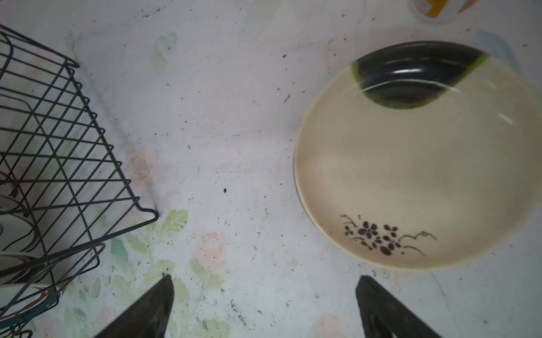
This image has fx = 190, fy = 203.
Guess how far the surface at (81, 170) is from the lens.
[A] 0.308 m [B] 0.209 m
[A]
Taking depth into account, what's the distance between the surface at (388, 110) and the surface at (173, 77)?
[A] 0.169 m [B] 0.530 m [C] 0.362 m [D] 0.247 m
[D]
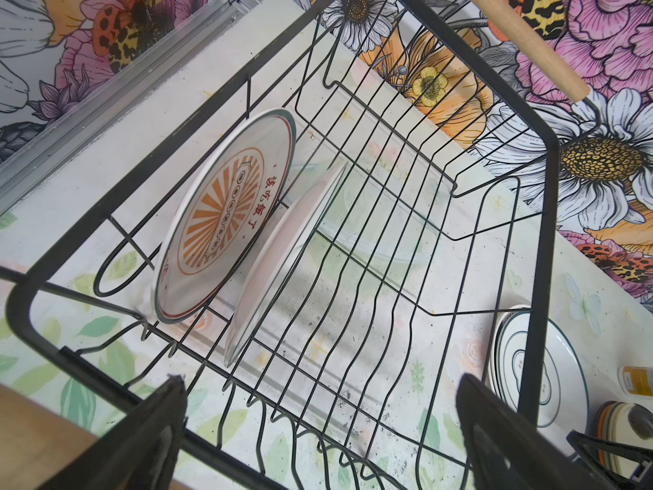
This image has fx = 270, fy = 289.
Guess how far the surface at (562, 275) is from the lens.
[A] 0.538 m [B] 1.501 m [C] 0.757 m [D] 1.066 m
[A]
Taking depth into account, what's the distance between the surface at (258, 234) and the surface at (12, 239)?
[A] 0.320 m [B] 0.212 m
[B]
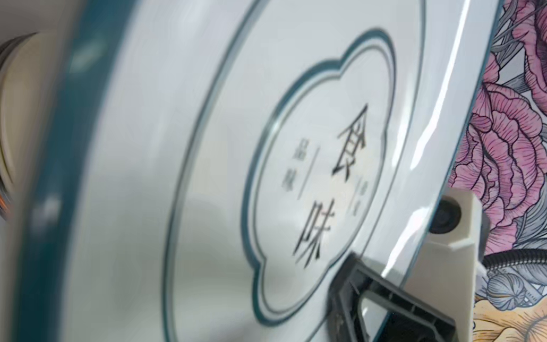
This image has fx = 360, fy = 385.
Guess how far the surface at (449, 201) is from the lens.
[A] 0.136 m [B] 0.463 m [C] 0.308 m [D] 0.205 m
[D]
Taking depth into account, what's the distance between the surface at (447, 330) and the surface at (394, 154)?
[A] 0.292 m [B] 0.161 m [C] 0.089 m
[C]
